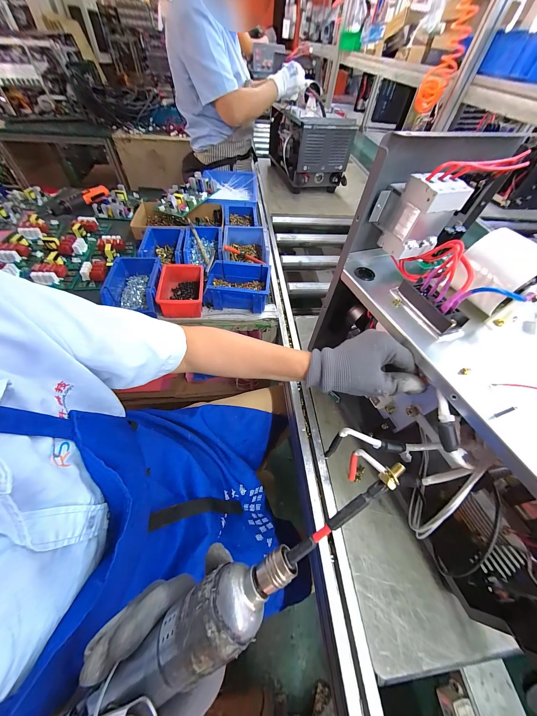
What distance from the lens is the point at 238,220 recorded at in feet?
2.600

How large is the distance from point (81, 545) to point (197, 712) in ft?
0.515

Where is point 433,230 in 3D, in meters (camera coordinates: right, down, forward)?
(0.206, -0.159, 0.289)

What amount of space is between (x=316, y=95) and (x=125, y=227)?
0.982m

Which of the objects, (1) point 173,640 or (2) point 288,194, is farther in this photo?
(2) point 288,194

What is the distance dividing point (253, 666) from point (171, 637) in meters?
1.030

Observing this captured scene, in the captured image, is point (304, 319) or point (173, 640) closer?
point (173, 640)

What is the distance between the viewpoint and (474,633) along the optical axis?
0.304 m

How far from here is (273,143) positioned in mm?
1149

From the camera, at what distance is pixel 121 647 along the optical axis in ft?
0.500

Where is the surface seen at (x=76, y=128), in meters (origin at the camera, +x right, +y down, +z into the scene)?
(-1.207, -1.442, 1.462)

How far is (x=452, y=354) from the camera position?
33.1 cm

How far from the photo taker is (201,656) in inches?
5.31

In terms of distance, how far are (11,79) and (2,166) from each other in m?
0.602

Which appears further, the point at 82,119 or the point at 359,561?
the point at 82,119

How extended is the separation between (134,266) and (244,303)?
286mm

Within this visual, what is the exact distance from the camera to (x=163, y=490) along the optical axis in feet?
1.266

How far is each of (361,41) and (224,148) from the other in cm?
139.1

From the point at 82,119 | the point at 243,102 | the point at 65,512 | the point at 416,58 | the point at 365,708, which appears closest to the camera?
the point at 65,512

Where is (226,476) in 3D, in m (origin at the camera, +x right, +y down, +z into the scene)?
(-0.089, 0.252, 0.495)

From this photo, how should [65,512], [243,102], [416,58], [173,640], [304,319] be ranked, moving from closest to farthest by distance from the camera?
[173,640] → [65,512] → [304,319] → [243,102] → [416,58]

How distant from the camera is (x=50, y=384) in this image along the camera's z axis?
0.217m

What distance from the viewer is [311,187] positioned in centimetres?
109.5
